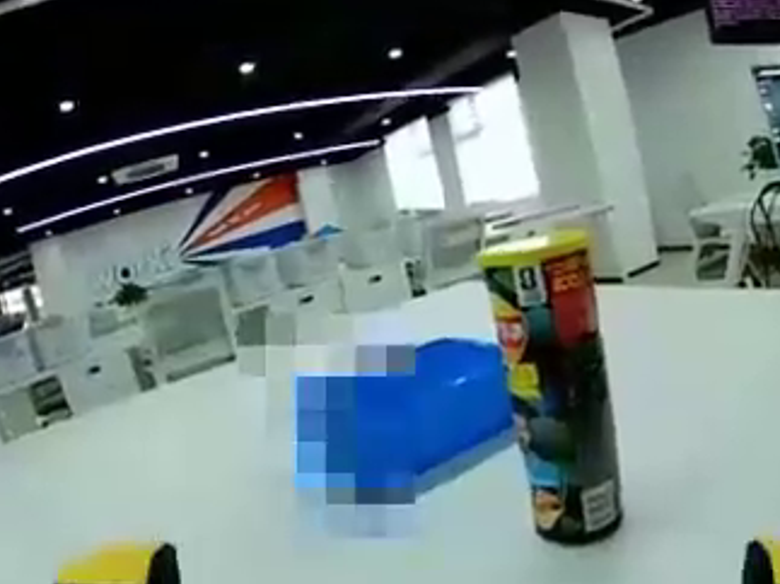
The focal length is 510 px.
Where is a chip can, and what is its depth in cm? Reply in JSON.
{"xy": [537, 276], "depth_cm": 27.9}
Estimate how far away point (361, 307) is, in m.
2.806
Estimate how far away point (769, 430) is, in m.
0.385
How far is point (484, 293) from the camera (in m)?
1.318
